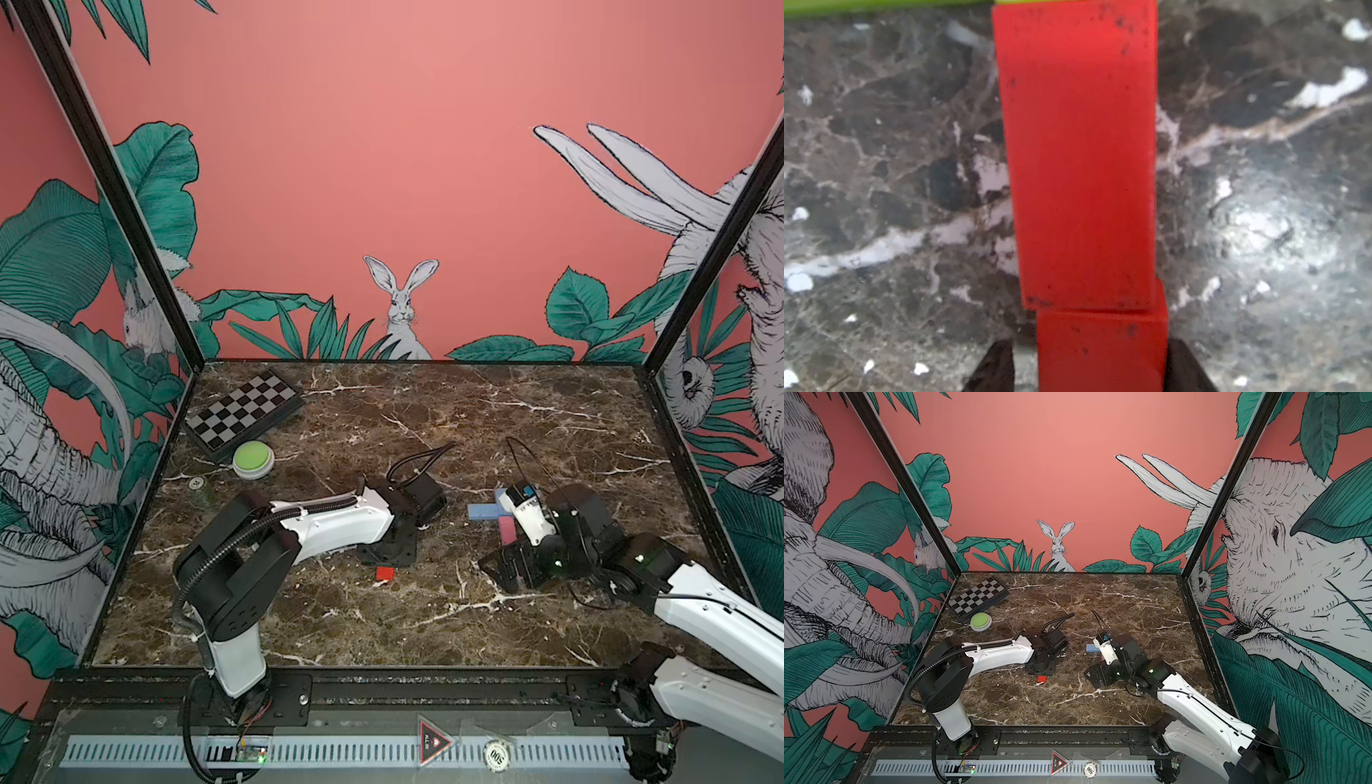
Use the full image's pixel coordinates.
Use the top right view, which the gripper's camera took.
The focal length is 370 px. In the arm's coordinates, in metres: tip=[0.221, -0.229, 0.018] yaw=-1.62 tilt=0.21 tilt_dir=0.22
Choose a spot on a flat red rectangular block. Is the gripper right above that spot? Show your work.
Flat red rectangular block: at (1078, 149)
Spot straight below the gripper: (1085, 359)
Gap right in the image ≈ 0.000 m
Gap up in the image ≈ 0.055 m
Image right, in the arm's axes = (cos(yaw), sin(yaw)) = (cos(-1.62), sin(-1.62)) = (-0.049, -0.999)
Image up, in the arm's axes = (-sin(yaw), cos(yaw)) = (0.999, -0.049)
Move = gap right × image right + gap up × image up = 0.000 × (-0.049, -0.999) + 0.055 × (0.999, -0.049) = (0.055, -0.003) m
Target = tip + move = (0.221, -0.229) + (0.055, -0.003) = (0.276, -0.232) m
Distance to move = √(0.055² + (-0.003)²) = 0.055 m
Lined up (within 0.02 m)? 0.055 ≥ 0.02, so no
